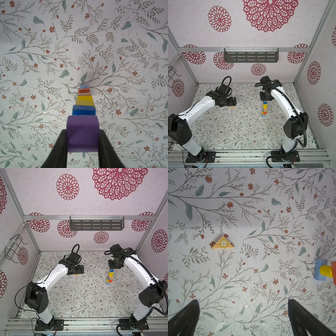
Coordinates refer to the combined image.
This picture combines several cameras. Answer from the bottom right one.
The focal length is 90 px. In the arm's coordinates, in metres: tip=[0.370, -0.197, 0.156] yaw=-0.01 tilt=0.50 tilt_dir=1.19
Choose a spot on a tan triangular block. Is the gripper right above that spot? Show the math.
Tan triangular block: at (222, 243)
Where the gripper would land: (232, 272)
Gap right in the image ≈ -0.024 m
Gap up in the image ≈ 0.069 m
Image right, in the arm's axes = (cos(yaw), sin(yaw)) = (cos(-0.01), sin(-0.01)) = (1.000, -0.010)
Image up, in the arm's axes = (-sin(yaw), cos(yaw)) = (0.010, 1.000)
Move = gap right · image right + gap up · image up = -0.024 · (1.000, -0.010) + 0.069 · (0.010, 1.000) = (-0.023, 0.069) m
Goal = tip + move = (0.370, -0.197) + (-0.023, 0.069) = (0.347, -0.128) m
Length of the move = √((-0.023)² + 0.069²) = 0.073 m
Lined up (within 0.02 m)? 0.073 ≥ 0.02, so no
